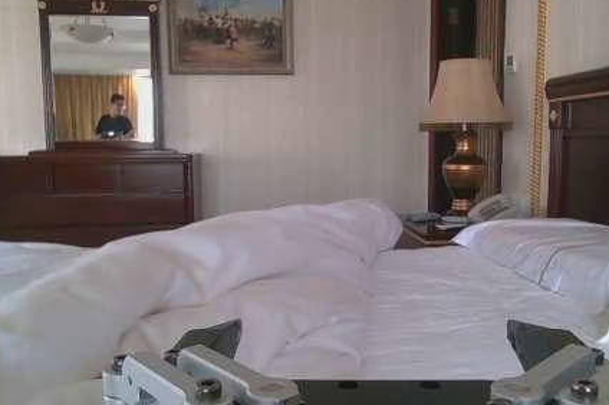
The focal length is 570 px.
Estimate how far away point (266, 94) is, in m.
3.717
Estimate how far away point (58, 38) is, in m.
3.422
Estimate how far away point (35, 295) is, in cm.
41.6
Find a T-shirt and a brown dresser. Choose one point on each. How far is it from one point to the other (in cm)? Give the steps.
T-shirt: pixel (111, 127), depth: about 355.3 cm
Brown dresser: pixel (69, 197), depth: about 312.8 cm
Offset across the image: about 45.3 cm
Depth offset = 355.3 - 312.8 = 42.5 cm
Straight-line distance = sqrt(offset across the image^2 + depth offset^2) = sqrt(45.3^2 + 42.5^2) = 62.1 cm
